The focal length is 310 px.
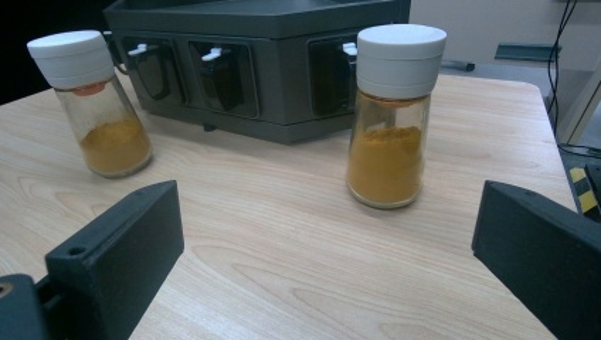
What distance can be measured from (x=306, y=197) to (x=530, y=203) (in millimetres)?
227

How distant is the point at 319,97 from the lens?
334 millimetres

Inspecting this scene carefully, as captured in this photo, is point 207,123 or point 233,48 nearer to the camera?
point 233,48

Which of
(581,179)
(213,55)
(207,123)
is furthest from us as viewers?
(581,179)

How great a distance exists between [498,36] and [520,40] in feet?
0.28

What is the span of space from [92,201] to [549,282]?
0.37m

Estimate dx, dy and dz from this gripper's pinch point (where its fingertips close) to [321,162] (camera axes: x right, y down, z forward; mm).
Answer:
(15, -15, 232)

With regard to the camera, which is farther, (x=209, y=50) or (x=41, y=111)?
(x=41, y=111)

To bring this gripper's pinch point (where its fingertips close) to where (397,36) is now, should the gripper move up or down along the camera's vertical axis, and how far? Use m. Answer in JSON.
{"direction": "up", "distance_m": 0.099}

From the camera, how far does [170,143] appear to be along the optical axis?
1.339 ft

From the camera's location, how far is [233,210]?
0.29 metres

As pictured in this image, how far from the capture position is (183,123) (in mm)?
455

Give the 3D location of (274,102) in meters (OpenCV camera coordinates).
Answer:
(-0.027, -0.072, 0.330)

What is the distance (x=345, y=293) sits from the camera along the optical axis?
20.8cm

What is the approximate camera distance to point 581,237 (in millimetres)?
64

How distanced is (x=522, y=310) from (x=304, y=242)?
15.1 centimetres

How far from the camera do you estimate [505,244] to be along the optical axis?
3.19 inches

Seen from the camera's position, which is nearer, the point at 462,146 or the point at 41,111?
the point at 462,146

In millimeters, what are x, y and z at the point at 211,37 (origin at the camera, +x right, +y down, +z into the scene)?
(-94, -142, 329)

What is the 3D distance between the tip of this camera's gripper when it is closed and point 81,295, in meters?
0.08

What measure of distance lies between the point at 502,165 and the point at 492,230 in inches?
11.28

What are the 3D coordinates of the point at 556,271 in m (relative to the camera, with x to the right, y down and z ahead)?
(0.057, 0.023, 0.068)

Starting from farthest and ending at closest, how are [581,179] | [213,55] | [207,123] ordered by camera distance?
[581,179]
[207,123]
[213,55]

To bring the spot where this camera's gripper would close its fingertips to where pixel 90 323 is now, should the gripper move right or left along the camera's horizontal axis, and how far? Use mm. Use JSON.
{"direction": "left", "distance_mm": 50}

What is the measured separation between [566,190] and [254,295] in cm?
29.5

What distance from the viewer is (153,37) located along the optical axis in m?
0.39

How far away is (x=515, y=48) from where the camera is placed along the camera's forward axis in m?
1.27
